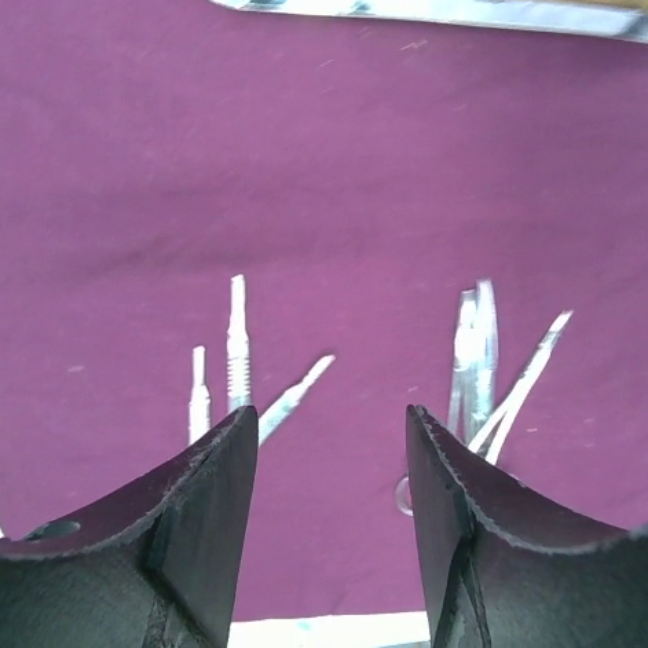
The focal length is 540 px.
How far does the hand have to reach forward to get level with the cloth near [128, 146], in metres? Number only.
0.151
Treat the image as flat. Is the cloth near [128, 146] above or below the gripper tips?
above
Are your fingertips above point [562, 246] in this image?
no
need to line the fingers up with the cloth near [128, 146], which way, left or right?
left
